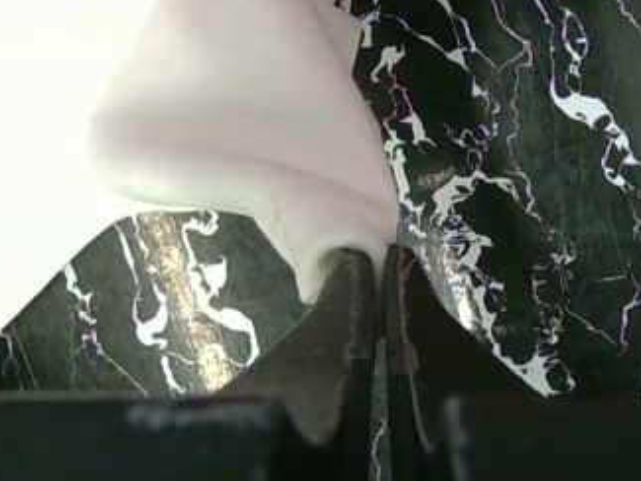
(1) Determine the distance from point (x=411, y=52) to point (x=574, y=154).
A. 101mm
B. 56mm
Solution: A. 101mm
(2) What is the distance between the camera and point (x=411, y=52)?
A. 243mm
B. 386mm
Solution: B. 386mm
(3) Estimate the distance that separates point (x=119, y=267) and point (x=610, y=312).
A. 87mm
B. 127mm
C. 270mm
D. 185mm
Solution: C. 270mm
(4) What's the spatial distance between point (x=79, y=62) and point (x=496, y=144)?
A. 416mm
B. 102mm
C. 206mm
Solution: C. 206mm
